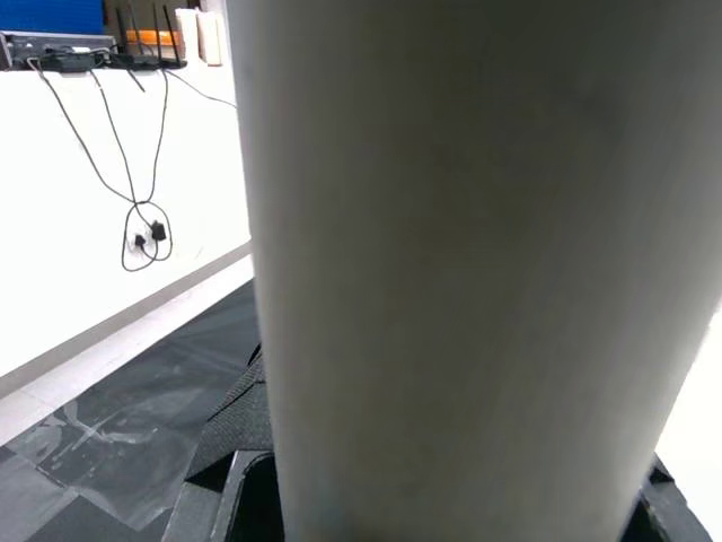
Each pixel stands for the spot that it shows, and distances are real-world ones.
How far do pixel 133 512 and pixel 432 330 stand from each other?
234 mm

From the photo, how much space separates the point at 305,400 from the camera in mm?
57

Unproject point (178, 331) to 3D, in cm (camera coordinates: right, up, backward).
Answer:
(-14.0, -5.2, -34.9)

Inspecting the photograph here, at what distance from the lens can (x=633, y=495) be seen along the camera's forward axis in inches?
2.51

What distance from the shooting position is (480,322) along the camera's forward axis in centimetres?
4.7

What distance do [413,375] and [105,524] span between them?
231mm

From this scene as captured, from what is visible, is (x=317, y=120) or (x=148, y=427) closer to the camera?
(x=317, y=120)

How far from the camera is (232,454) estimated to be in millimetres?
71

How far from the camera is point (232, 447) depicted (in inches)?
2.83

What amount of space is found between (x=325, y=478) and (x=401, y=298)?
3.0 centimetres

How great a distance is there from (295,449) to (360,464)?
1.1cm

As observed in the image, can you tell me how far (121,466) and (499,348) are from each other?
25.8 cm

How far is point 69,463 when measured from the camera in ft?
0.79

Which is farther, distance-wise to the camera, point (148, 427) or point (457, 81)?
point (148, 427)

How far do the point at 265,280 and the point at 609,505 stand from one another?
0.06 meters

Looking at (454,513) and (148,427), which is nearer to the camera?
(454,513)

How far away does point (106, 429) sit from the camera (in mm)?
262

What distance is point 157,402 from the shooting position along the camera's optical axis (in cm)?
28.2

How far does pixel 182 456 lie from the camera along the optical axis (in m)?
0.25

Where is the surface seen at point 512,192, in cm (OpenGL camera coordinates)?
(1.4, 0.7, -4.4)

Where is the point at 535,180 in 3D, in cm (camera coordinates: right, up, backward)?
(1.7, 0.8, -4.4)
